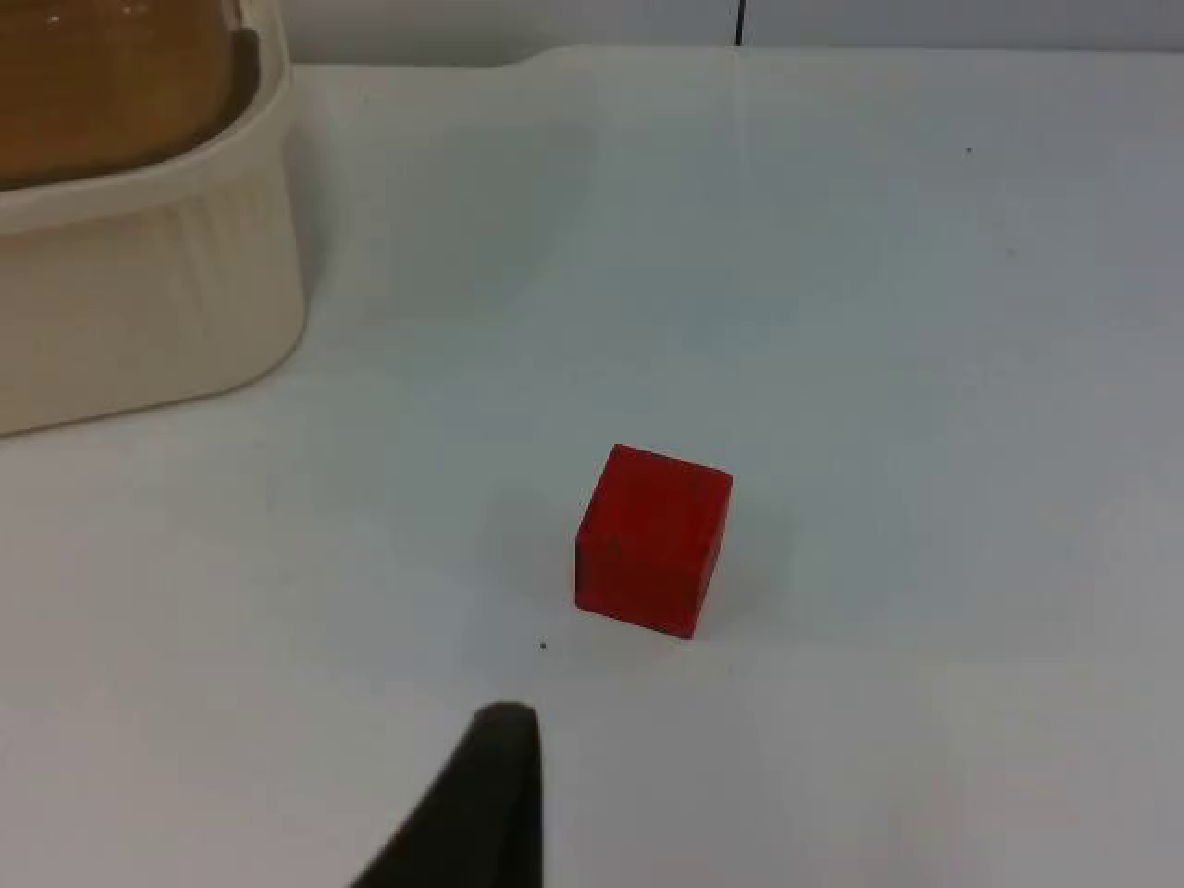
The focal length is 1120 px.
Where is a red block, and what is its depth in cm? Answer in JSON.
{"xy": [652, 537], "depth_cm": 41.0}
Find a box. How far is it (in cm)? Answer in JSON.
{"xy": [130, 278], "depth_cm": 45.4}
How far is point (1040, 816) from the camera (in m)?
0.393
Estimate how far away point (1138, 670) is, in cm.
43.2
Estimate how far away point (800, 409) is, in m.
0.522
